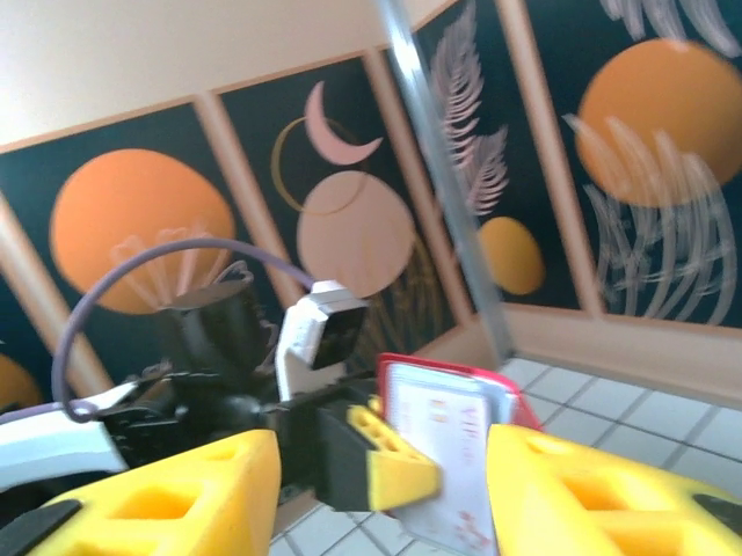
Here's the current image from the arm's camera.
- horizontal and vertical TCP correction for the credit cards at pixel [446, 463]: 4 centimetres right, then 12 centimetres down.
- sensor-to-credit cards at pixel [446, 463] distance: 24 centimetres.
